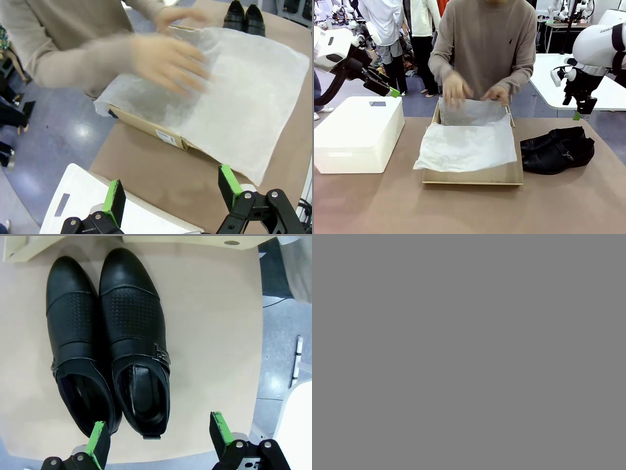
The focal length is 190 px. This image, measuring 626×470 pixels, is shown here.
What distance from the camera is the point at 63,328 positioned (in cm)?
22.6

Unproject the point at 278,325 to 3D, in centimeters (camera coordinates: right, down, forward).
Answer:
(95.1, -22.3, 127.2)

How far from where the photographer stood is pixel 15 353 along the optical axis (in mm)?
285

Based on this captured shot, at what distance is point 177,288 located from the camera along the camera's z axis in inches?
11.59

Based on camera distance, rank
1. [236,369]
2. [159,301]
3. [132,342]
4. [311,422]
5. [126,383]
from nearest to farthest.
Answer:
[132,342]
[126,383]
[159,301]
[236,369]
[311,422]

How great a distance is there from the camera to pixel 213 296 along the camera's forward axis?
0.304m

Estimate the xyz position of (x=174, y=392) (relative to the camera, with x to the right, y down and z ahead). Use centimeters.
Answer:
(3.2, 6.9, 33.2)

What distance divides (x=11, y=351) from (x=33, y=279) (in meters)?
0.136

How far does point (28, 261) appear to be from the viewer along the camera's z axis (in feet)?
0.832

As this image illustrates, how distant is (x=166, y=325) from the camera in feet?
1.004

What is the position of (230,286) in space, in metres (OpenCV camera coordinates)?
(0.129, -0.117, 0.303)

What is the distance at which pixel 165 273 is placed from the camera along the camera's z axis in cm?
28.7

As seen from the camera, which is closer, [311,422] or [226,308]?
[226,308]

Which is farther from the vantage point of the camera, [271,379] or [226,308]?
[271,379]

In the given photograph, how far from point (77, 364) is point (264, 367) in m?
1.470

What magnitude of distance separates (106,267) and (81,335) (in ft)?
0.341

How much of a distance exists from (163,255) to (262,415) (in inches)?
63.74

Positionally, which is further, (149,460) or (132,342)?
(149,460)

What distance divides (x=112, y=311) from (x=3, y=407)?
324mm

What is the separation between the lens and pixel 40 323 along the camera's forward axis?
0.921ft

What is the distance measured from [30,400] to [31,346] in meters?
0.107

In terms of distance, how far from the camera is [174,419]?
0.345 meters

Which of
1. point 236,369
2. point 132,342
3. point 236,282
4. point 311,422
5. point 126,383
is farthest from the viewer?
point 311,422
